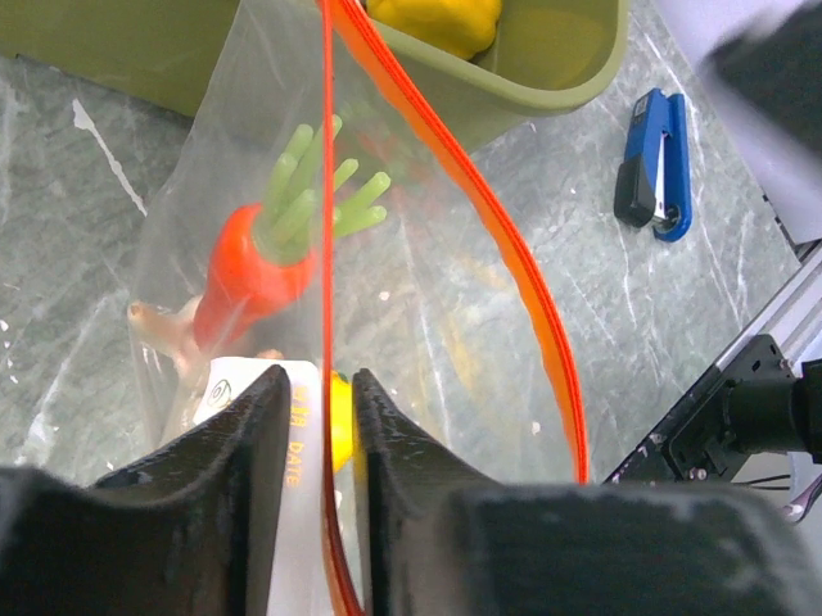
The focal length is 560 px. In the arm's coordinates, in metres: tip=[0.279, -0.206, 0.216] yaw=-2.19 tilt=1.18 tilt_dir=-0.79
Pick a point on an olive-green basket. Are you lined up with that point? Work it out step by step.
Olive-green basket: at (140, 45)
Where the gripper would land if it went straight down: (204, 419)
Gap right in the image ~ -0.057 m
Gap up in the image ~ 0.179 m
Image right, in the arm's axes = (cos(yaw), sin(yaw)) = (cos(-2.19), sin(-2.19)) = (-0.580, -0.814)
Image up, in the arm's axes = (-sin(yaw), cos(yaw)) = (0.814, -0.580)
Move = gap right * image right + gap up * image up = -0.057 * (-0.580, -0.814) + 0.179 * (0.814, -0.580) = (0.179, -0.057) m
New position = tip + move = (0.279, -0.206) + (0.179, -0.057) = (0.458, -0.263) m
Distance to move = sqrt(0.179**2 + (-0.057)**2) = 0.188 m
Lined up (within 0.02 m)? 0.188 >= 0.02, so no
